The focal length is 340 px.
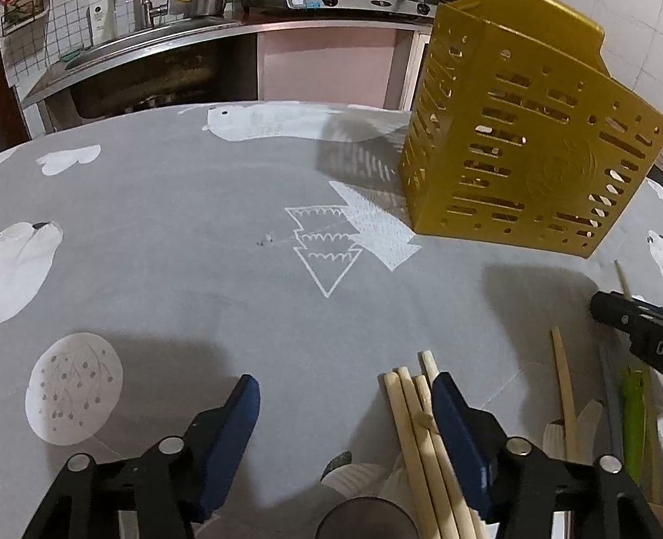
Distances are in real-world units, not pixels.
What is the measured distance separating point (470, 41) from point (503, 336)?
142 mm

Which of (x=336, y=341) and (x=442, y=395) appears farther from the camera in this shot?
(x=336, y=341)

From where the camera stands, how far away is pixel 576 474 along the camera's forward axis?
5.6cm

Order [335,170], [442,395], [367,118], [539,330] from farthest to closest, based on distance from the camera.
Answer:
1. [367,118]
2. [335,170]
3. [539,330]
4. [442,395]

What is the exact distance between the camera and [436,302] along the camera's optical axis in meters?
0.161

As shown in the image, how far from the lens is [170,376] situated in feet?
0.410

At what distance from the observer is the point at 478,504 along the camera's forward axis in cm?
6.1

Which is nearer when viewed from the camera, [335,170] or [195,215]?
[195,215]

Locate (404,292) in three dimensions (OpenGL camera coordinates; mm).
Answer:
(36, -11, -163)

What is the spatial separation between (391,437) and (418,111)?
0.621 feet

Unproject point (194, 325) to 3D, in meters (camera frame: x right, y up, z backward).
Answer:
(-0.062, -0.024, -0.141)

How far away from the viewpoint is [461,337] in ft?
0.492

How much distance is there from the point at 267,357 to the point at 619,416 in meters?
0.190

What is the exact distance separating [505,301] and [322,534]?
14.6 centimetres

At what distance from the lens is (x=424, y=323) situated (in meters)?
0.153

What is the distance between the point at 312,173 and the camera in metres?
0.217

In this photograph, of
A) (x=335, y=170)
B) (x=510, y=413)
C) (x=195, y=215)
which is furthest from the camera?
(x=335, y=170)

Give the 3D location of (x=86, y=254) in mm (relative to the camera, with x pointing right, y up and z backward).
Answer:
(-144, 12, -161)

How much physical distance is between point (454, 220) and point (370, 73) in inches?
44.00

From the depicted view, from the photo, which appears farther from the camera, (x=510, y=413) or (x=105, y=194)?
(x=105, y=194)

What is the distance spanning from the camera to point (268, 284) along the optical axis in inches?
6.24

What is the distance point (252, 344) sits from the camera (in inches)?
5.45

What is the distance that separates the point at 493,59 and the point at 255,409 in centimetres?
17.1
